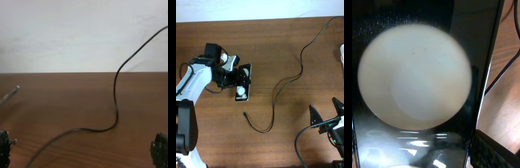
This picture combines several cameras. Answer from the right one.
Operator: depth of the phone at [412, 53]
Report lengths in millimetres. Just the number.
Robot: 80
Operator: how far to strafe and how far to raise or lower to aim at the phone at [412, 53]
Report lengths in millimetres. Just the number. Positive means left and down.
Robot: (0, -50)
